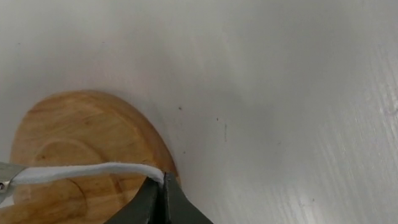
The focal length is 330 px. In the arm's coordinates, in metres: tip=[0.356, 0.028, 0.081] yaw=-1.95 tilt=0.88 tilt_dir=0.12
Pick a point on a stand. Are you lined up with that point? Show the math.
Stand: at (82, 154)
Going straight down, the gripper lands at: (216, 153)
Offset right in the image ≈ -0.087 m
Offset up in the image ≈ -0.004 m
Image right, in the arm's axes = (cos(yaw), sin(yaw)) = (cos(-1.95), sin(-1.95)) = (-0.370, -0.929)
Image up, in the arm's axes = (-sin(yaw), cos(yaw)) = (0.929, -0.370)
Move = offset right * image right + offset up * image up = -0.087 * (-0.370, -0.929) + (-0.004) * (0.929, -0.370) = (0.028, 0.082) m
Goal = tip + move = (0.356, 0.028) + (0.028, 0.082) = (0.384, 0.110) m
Distance to move = sqrt(0.028^2 + 0.082^2) = 0.087 m
Lined up (within 0.02 m)? 0.087 >= 0.02, so no
